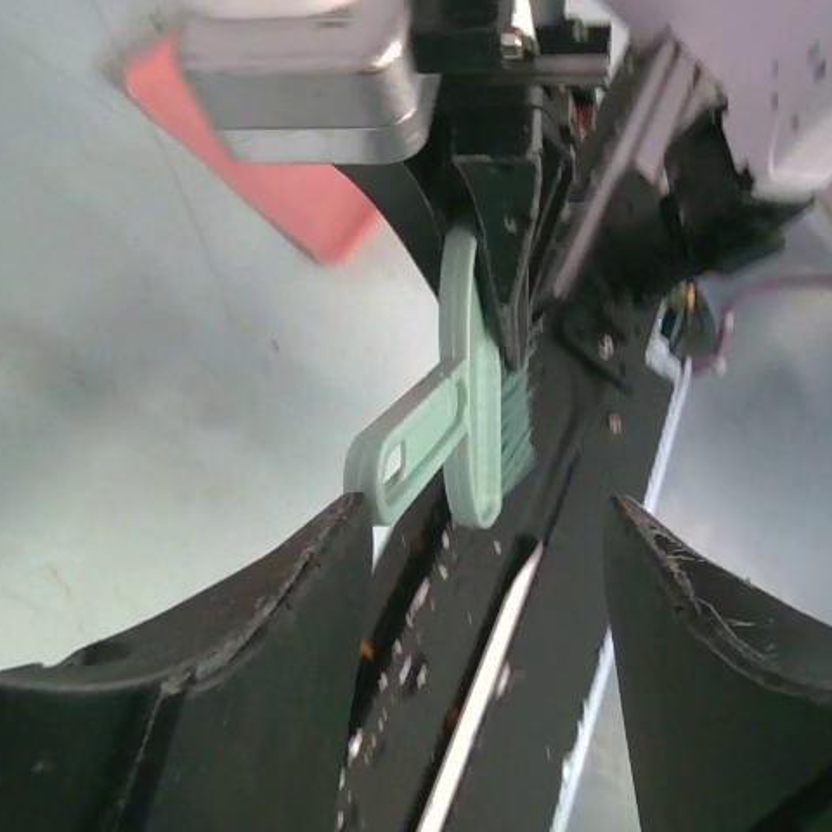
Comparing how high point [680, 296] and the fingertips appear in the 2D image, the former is higher.
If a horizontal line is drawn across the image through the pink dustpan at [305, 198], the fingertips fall below it.
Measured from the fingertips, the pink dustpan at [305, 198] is 32.5 cm away.
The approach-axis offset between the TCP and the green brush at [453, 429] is 5.4 cm.
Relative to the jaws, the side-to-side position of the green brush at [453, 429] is 0.9 cm left.
